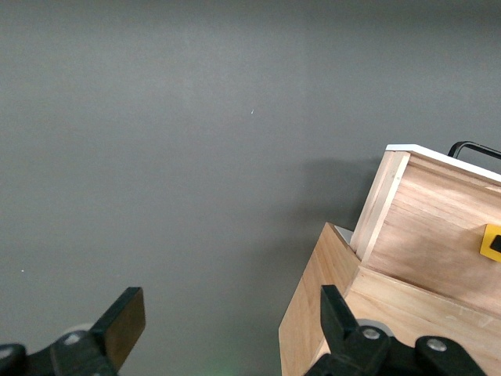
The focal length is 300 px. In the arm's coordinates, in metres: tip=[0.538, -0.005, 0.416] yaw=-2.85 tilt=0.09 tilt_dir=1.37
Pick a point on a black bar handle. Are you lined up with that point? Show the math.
Black bar handle: at (456, 148)
Where the gripper would land: (257, 186)
Offset right in the image ≈ 0.287 m
Offset up in the image ≈ 0.073 m
Image right, in the arm's axes = (cos(yaw), sin(yaw)) = (cos(-2.85), sin(-2.85)) = (-0.958, -0.287)
Image up, in the arm's axes = (-sin(yaw), cos(yaw)) = (0.287, -0.958)
Move = offset right · image right + offset up · image up = 0.287 · (-0.958, -0.287) + 0.073 · (0.287, -0.958) = (-0.254, -0.152) m
Goal = tip + move = (0.538, -0.005) + (-0.254, -0.152) = (0.284, -0.157) m
Length of the move = √((-0.254)² + (-0.152)²) = 0.296 m
Lined up (within 0.02 m)? 0.296 ≥ 0.02, so no
